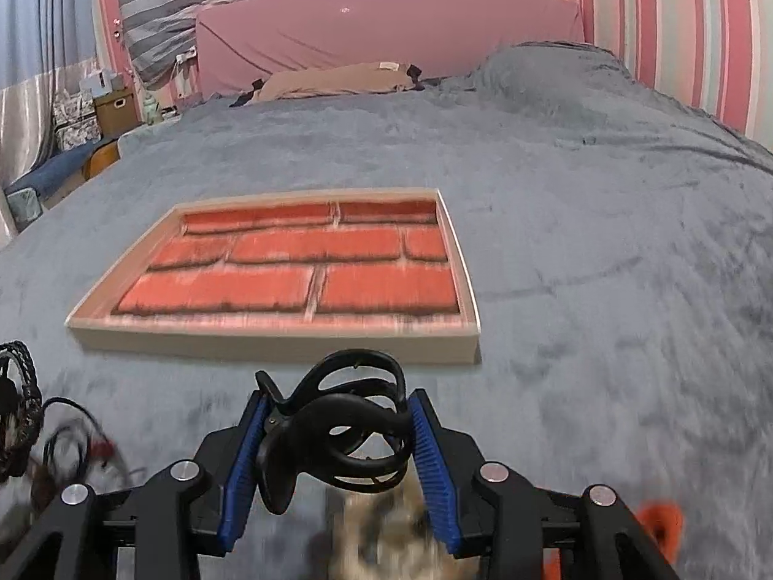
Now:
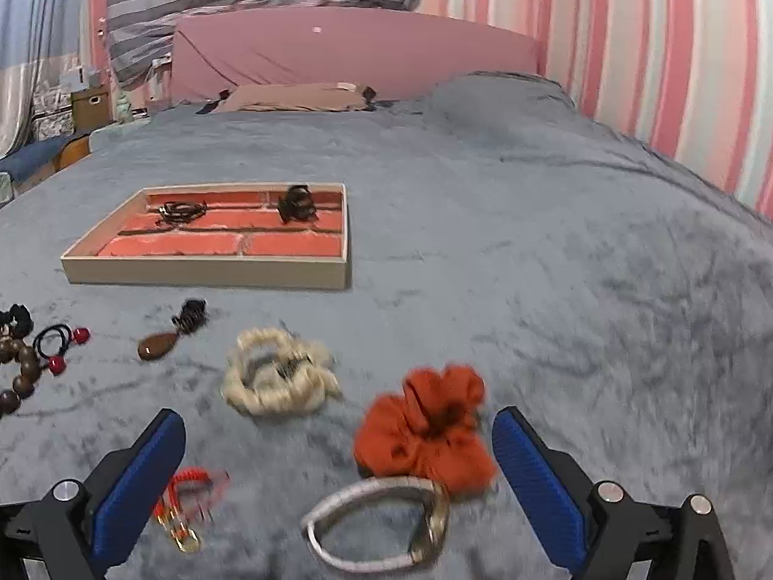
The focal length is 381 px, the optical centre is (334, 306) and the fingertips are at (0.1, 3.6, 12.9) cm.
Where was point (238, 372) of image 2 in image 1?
[355, 539]
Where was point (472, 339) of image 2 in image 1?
[641, 422]
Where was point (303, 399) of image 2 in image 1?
[456, 577]
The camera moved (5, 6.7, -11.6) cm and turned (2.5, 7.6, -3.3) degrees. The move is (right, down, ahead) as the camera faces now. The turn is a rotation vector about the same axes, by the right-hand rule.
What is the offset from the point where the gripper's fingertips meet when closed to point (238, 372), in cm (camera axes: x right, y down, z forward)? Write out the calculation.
Match in image 1: (355, 539)
Lens distortion: too large to triangulate
Estimated depth ~ 25.8 cm
Right of the camera ~ -6.7 cm
Down from the camera ~ 4.6 cm
From the fingertips = (right, down, depth) - fingertips = (-6.7, 4.6, 25.8) - (0.1, 3.6, 12.9) = (-6.8, 1.0, 12.9) cm
Would closing now pinch that exact spot? no
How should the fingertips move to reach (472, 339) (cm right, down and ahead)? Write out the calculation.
Match in image 1: (641, 422)
Lens distortion: too large to triangulate
Estimated depth ~ 31.8 cm
Right of the camera ~ 12.1 cm
Down from the camera ~ 2.8 cm
From the fingertips = (right, down, depth) - fingertips = (12.1, 2.8, 31.8) - (0.1, 3.6, 12.9) = (12.0, -0.8, 18.9) cm
Would closing now pinch that exact spot? no
